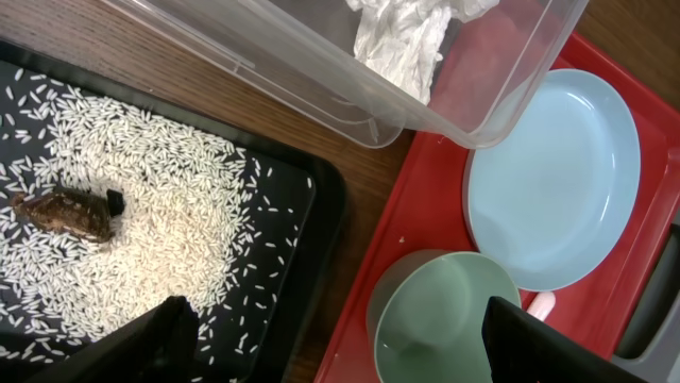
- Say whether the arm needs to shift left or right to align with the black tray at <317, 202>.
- Left.
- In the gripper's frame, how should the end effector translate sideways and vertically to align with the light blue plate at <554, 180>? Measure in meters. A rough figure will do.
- 0.19 m to the right / 0.05 m down.
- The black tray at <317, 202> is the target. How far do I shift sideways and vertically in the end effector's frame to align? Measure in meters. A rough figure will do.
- 0.02 m to the left / 0.04 m down.
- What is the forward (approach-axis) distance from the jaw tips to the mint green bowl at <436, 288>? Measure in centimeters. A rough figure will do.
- Approx. 15 cm.
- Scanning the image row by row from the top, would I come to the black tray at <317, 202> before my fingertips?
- Yes.
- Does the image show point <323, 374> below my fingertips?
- Yes.
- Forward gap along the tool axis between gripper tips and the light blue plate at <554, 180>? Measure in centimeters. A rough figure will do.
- Approx. 21 cm.
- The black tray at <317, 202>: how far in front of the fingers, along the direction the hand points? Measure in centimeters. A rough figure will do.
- Approx. 14 cm.
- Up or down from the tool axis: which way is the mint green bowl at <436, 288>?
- Down.
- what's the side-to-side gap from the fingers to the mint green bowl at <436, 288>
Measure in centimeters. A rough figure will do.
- 8 cm to the right.
